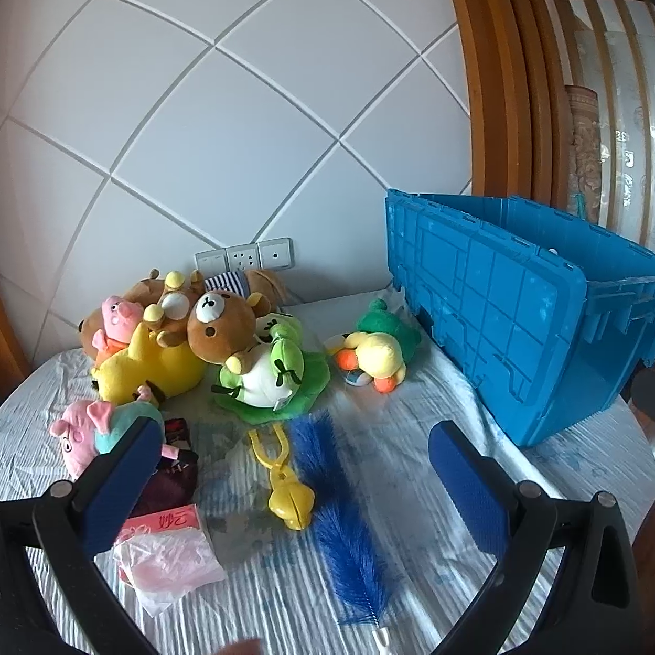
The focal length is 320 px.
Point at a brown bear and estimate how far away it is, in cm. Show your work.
Location: (219, 330)
Endpoints: (212, 363), (236, 295)
Span in the image = √((236 − 212)² + (363 − 295)²) = 72 px
Actual span ≈ 11.2 cm
Depth = focal length × actual span ÷ span in the image = 320 × 11.2 ÷ 72 = 49.8 cm
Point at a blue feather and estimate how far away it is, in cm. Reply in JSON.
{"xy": [340, 508], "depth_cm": 34.5}
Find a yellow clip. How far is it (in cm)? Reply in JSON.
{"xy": [288, 487], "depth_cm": 35.0}
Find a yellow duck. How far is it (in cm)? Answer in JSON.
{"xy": [377, 359], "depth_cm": 50.5}
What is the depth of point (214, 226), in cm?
76.9
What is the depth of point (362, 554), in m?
0.282
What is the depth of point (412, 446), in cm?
43.2
